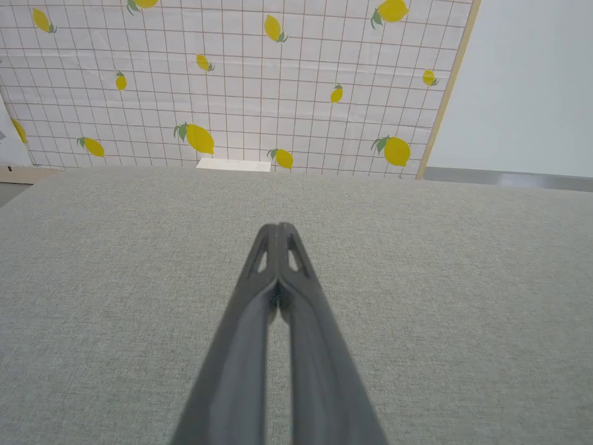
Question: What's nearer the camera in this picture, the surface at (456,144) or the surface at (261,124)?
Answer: the surface at (261,124)

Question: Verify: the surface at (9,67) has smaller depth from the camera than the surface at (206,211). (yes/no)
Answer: no

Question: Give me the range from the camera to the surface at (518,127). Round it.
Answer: 1.08m

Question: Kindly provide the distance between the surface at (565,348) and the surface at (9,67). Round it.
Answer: 1.22m

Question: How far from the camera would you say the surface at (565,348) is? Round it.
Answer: 0.22m

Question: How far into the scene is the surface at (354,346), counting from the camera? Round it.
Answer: 0.20m

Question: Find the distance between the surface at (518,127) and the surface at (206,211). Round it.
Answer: 1.19m

